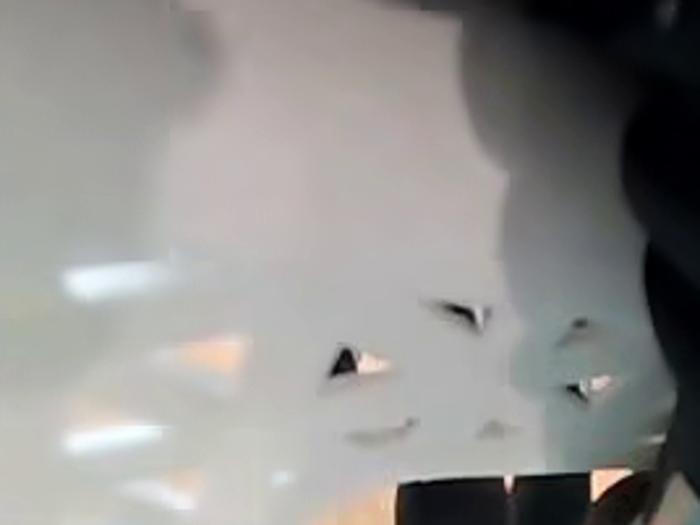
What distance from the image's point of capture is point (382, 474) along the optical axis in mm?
99

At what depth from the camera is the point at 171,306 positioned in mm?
65

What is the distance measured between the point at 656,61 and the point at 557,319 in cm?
2.6

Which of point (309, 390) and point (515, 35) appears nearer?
point (515, 35)

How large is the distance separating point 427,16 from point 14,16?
23 millimetres

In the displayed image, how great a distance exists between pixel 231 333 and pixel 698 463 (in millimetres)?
45

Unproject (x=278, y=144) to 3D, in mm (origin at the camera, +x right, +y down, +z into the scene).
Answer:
(-4, -7, 56)

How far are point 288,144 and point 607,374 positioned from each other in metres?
0.043

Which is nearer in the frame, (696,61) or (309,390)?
(696,61)

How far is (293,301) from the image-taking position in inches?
2.56

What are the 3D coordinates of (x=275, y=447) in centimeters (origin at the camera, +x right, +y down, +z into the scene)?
(-0.8, 1.9, 8.7)

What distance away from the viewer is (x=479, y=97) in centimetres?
5.3

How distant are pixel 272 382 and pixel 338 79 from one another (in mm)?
29

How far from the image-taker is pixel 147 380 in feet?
0.238

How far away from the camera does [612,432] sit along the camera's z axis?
3.95 inches

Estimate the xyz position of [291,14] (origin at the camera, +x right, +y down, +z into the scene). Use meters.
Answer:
(-0.003, -0.014, 0.052)

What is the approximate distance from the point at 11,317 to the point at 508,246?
3.6 centimetres

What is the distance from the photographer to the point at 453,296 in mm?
64

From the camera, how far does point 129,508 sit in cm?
9.9

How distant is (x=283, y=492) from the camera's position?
104 mm
